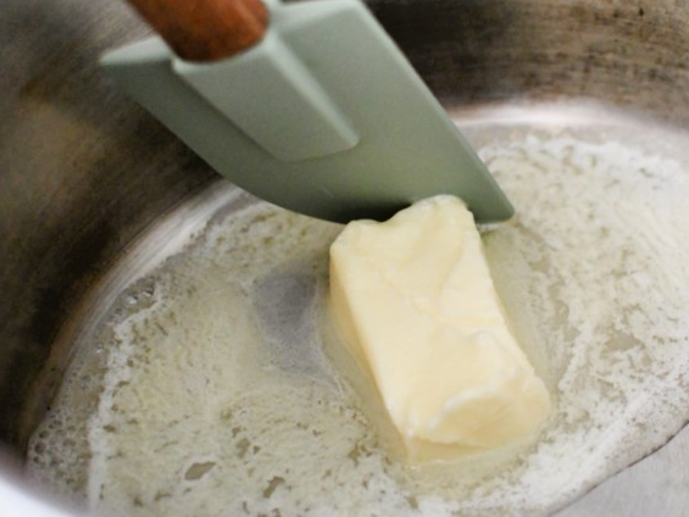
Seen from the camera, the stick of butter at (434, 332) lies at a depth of 34.1 centimeters.
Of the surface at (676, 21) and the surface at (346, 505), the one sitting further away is the surface at (676, 21).
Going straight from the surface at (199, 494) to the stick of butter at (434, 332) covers 6.2 centimeters.
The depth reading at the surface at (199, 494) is 34.7 centimeters.
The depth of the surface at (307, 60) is 34.0 centimeters.
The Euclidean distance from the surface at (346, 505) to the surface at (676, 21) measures 14.7 centimeters.
